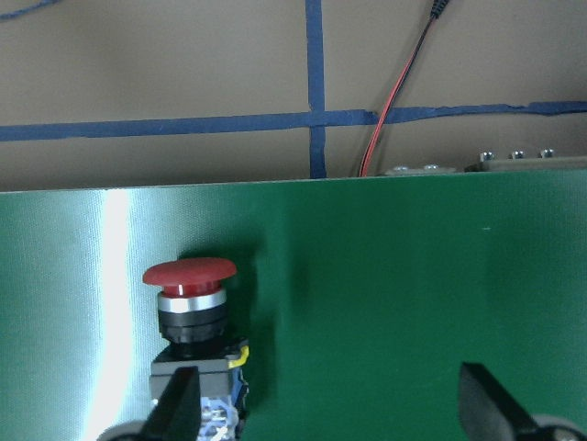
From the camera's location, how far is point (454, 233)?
0.197m

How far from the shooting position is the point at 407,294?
0.652 feet

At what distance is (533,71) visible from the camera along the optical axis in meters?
0.267

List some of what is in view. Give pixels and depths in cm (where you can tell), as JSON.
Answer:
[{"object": "red wire", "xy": [389, 101]}, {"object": "red button", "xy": [189, 316], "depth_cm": 18.3}]

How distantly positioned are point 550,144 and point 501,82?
0.163 feet

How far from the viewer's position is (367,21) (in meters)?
0.271

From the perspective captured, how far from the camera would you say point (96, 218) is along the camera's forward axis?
0.676 feet

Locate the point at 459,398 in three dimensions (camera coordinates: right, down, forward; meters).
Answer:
(0.056, 0.061, 0.147)

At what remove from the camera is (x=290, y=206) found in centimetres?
20.0

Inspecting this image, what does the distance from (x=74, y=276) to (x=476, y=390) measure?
0.596 ft

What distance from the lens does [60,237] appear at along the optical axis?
0.681 ft

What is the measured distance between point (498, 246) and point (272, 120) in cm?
15.3

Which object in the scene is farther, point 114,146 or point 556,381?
point 114,146

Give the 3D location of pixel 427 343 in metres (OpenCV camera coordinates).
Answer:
(0.061, 0.057, 0.198)

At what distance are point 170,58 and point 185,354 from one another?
0.191 m

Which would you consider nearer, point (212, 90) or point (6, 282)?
point (6, 282)

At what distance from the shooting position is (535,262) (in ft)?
0.644
